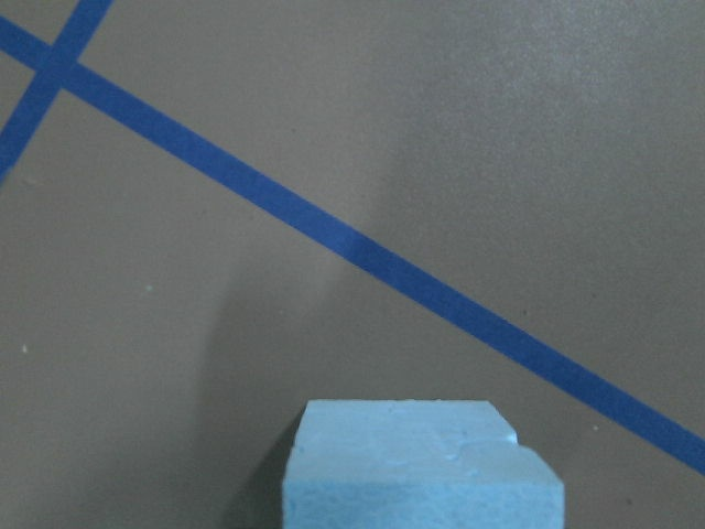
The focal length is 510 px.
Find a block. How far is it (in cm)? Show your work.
Position in the image: (372, 463)
Opposite edges: (288, 464), (545, 464)
Span in the image = 545 − 288 = 257 px
Physical span ≈ 5.8 cm
Depth = focal length × physical span / span in the image = 510 × 5.8 / 257 = 11.5 cm
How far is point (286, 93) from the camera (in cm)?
16.2
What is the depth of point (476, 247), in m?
0.162
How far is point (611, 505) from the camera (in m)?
0.162
